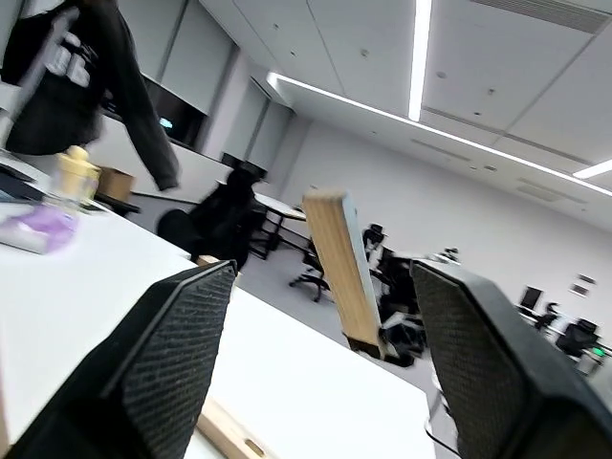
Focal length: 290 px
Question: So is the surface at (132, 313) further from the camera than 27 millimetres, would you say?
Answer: yes

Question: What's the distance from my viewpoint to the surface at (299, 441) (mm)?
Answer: 412 millimetres

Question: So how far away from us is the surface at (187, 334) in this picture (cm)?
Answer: 6.8 centimetres

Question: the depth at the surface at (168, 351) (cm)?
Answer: 6.0 centimetres

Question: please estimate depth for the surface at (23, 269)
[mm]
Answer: 506 millimetres

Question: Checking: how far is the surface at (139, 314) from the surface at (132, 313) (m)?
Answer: 0.002 metres

